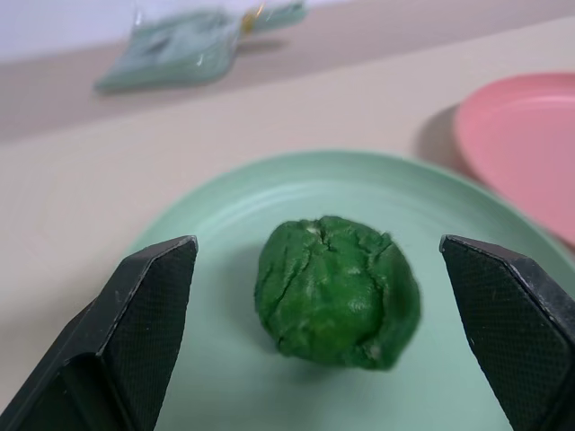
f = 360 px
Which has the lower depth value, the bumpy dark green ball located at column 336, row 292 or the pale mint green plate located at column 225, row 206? The bumpy dark green ball
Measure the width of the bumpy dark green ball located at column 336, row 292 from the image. 5.9cm
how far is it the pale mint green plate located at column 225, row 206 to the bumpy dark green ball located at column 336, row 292 10.0cm
